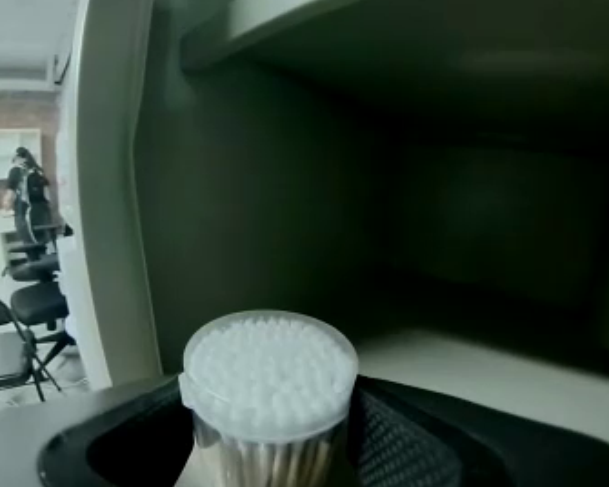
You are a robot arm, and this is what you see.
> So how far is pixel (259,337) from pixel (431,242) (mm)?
361mm.
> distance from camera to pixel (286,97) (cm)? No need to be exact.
19cm.
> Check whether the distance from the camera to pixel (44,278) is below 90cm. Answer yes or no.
No.
